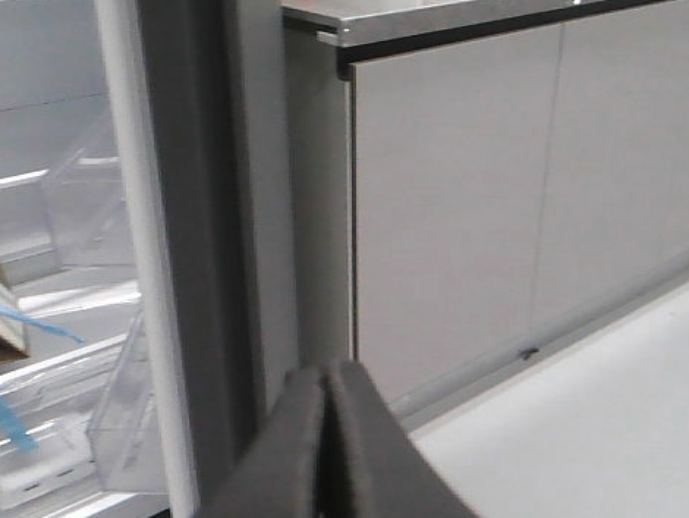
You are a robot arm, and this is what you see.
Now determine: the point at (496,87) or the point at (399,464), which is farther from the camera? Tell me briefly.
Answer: The point at (496,87).
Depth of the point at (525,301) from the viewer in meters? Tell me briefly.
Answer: Estimated at 1.48 m.
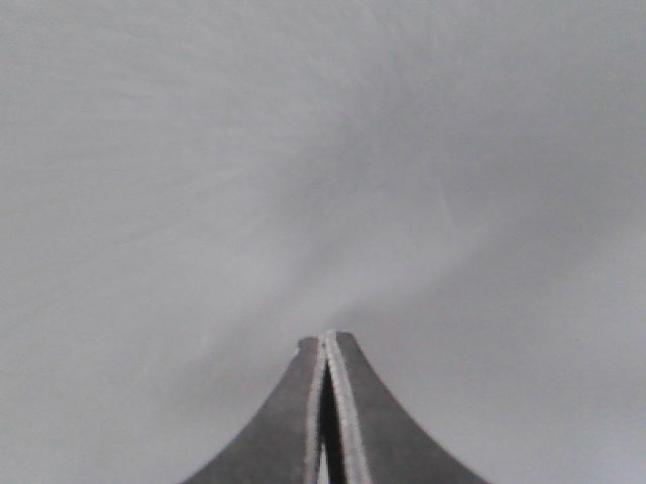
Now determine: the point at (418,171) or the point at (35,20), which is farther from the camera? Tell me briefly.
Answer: The point at (418,171).
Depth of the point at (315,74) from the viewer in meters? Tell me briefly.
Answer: Estimated at 0.15 m.
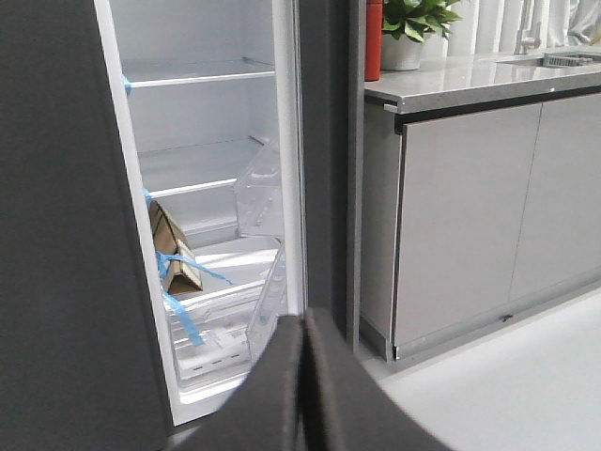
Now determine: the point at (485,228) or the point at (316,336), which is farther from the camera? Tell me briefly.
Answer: The point at (485,228).
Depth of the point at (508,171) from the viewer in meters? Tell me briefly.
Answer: Estimated at 1.34 m.
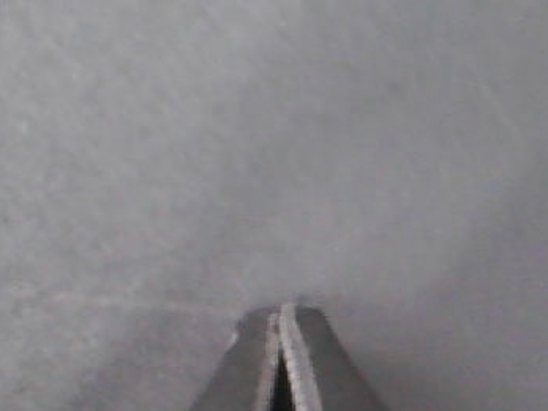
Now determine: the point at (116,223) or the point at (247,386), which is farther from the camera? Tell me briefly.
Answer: The point at (116,223).
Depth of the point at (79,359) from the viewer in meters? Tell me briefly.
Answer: Estimated at 0.11 m.
